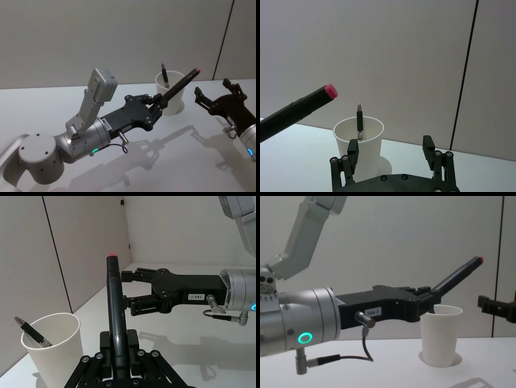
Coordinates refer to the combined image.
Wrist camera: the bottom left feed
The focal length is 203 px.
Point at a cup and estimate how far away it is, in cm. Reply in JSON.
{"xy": [56, 352], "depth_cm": 27.4}
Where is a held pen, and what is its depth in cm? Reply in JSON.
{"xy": [114, 303], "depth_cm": 17.7}
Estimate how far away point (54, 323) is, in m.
0.349
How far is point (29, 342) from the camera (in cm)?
30.5
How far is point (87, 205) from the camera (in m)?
0.591
